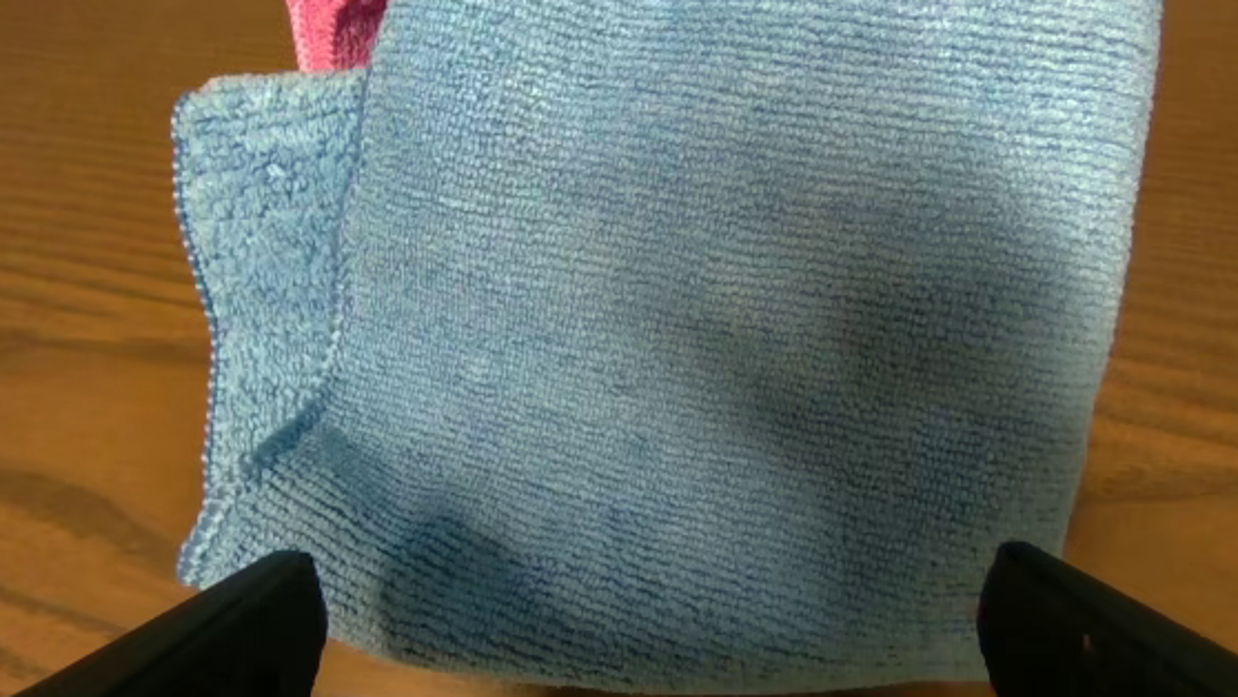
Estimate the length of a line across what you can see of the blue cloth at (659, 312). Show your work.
Physical span ~ 16.5 cm
Edges: (202, 289), (1111, 336)
Span in the image = sqrt((1111 - 202)**2 + (336 - 289)**2) = 910 px
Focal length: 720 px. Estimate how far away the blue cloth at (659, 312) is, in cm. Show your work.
Depth = focal length * physical span / span in the image = 720 * 16.5 / 910 = 13.1 cm
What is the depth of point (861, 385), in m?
0.123
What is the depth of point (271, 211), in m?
0.137
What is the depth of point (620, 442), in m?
0.132
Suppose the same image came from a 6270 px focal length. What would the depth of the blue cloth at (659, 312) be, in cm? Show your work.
Depth = focal length * physical span / span in the image = 6270 * 16.5 / 910 = 113.7 cm
